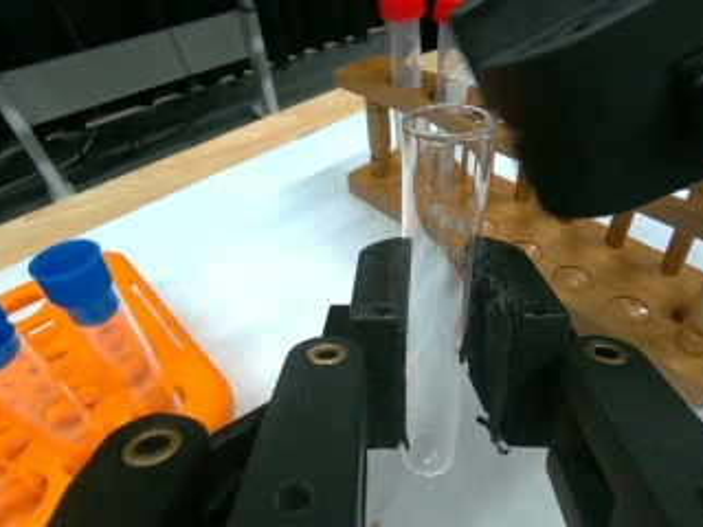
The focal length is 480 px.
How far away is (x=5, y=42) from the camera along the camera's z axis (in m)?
1.561

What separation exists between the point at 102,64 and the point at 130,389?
1.596 metres

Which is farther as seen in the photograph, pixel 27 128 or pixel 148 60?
pixel 148 60

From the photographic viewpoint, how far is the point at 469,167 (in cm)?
6.6

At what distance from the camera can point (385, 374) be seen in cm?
7.8

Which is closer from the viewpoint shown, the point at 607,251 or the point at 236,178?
the point at 607,251

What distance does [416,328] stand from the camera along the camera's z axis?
0.272 ft

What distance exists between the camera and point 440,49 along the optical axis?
8.83 inches

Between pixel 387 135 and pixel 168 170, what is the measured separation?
0.224 meters

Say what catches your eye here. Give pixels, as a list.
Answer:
- glass tube (440, 273)

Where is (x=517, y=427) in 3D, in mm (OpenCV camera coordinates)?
(27, 27, 77)

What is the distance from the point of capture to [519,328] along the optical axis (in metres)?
0.069

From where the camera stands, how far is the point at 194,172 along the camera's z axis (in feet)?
1.391

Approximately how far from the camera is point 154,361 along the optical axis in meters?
0.158

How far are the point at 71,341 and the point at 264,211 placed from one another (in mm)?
159

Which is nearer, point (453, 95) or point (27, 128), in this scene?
point (453, 95)

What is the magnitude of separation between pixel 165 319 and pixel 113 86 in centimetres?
157.3

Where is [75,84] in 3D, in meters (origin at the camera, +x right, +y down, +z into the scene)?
(-0.799, -0.522, 1.458)
